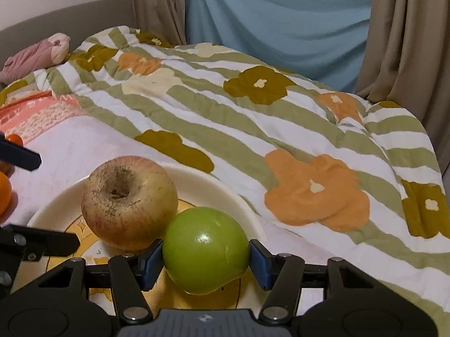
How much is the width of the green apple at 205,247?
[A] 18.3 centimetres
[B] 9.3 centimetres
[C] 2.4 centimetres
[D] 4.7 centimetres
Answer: D
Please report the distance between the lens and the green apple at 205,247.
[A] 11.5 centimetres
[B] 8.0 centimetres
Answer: A
